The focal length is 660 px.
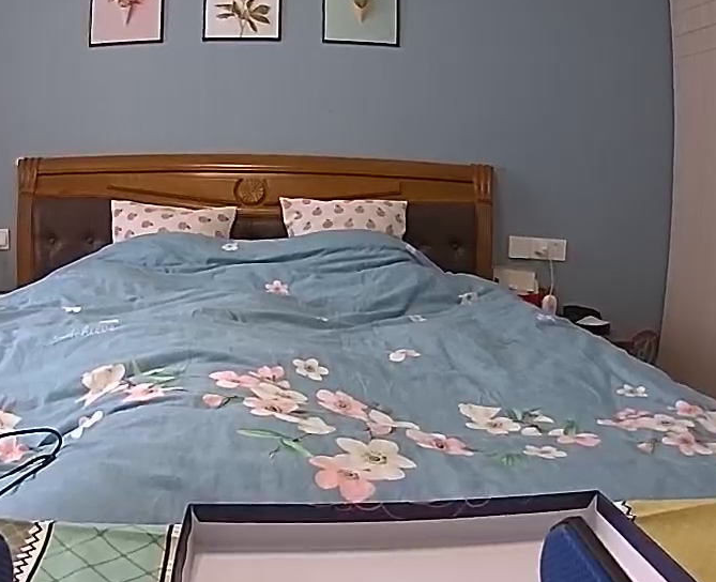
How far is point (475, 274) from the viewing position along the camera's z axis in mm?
2448

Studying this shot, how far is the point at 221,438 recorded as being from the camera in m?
0.693

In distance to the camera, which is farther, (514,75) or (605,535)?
(514,75)

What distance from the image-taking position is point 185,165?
232.7cm

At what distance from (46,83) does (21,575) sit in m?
2.395

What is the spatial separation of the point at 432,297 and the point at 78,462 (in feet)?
4.715

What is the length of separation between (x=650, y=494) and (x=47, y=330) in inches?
43.98

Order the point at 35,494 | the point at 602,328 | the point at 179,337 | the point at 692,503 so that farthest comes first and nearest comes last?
1. the point at 602,328
2. the point at 179,337
3. the point at 35,494
4. the point at 692,503

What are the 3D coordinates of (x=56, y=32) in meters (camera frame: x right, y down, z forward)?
(-1.146, -1.042, 2.255)

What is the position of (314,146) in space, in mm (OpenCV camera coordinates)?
(-157, -547, 2443)

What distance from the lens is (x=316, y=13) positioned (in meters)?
2.372

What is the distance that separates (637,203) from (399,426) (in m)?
2.151

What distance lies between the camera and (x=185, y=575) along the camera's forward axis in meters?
0.354

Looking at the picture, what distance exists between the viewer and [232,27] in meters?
2.343

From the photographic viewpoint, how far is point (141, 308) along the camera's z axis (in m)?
1.459

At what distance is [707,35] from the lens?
228.1cm

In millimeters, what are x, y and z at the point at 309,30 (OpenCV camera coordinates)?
(-162, -996, 2379)

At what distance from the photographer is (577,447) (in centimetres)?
86.2

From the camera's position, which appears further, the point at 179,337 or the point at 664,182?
the point at 664,182

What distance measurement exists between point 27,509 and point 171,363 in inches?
17.80

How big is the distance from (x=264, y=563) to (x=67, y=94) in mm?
2369

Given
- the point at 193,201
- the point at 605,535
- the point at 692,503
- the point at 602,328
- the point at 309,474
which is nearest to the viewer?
the point at 605,535

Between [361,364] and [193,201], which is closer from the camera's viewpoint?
[361,364]
